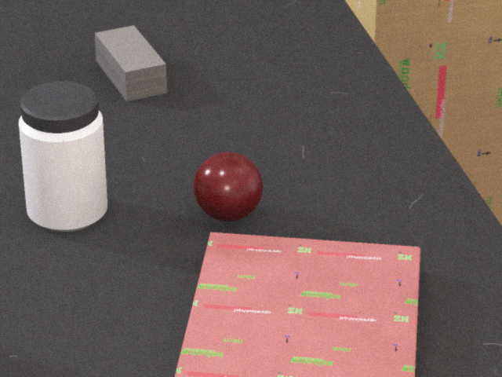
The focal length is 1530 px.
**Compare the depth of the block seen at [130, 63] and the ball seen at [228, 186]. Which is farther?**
block

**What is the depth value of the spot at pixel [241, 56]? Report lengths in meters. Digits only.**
1.50

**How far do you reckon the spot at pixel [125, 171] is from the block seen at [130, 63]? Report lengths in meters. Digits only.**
0.14

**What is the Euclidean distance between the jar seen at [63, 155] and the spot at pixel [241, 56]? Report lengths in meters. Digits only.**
0.35

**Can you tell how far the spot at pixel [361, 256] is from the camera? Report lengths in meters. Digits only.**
1.18

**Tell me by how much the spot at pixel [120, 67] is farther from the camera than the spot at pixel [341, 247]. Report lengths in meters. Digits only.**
0.23

